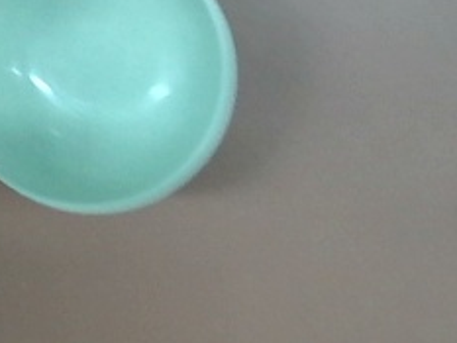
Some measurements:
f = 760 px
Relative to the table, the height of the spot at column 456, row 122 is 0 millimetres.
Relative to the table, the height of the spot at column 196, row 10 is 22 millimetres.
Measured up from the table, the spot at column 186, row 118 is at 22 millimetres.
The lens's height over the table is 402 millimetres.
